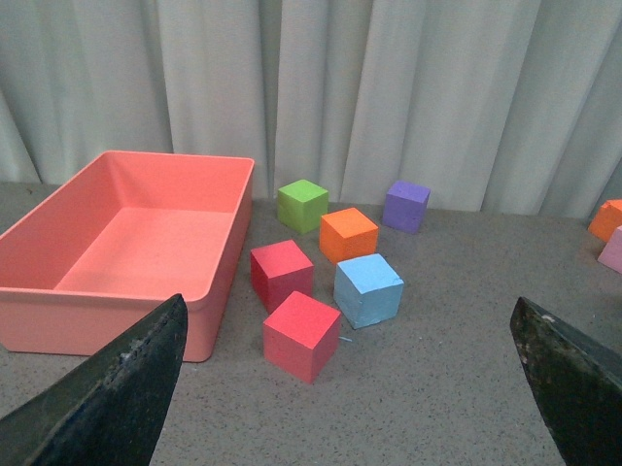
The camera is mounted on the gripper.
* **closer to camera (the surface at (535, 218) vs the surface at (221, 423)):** the surface at (221, 423)
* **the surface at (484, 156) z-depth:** 26.6 inches
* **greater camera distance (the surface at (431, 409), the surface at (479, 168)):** the surface at (479, 168)
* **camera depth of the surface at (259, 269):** 18.4 inches
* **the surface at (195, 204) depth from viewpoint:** 26.2 inches
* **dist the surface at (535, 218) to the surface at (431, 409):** 19.7 inches
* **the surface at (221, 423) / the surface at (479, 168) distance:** 23.1 inches
